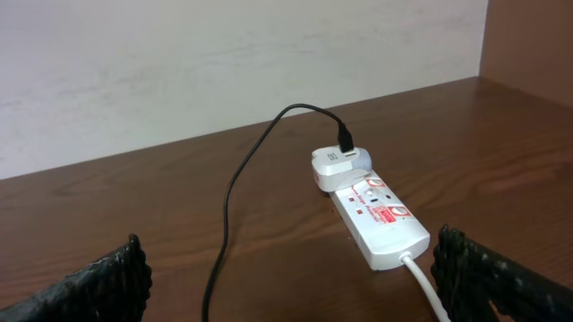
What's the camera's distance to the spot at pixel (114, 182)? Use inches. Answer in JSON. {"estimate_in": 20.0}
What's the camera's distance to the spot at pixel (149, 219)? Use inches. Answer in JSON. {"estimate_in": 15.8}
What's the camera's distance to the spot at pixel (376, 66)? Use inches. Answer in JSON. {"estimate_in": 24.2}
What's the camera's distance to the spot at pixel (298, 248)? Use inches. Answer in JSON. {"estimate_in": 12.5}
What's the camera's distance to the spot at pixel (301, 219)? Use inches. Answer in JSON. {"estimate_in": 14.0}
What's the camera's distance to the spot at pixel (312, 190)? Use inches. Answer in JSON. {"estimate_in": 15.7}
